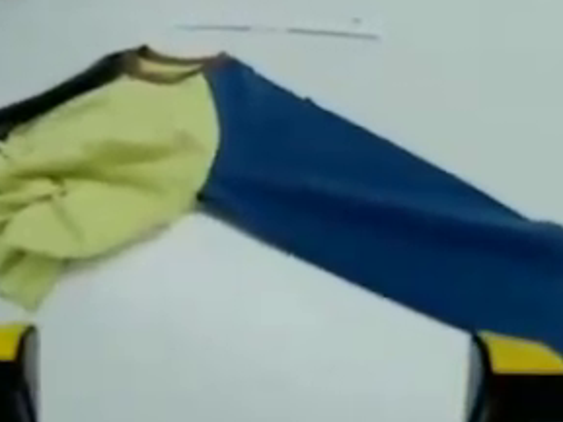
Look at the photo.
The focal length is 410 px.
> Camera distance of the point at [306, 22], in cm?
48.6 cm.
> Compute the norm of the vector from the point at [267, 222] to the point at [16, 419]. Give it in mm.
216 mm.
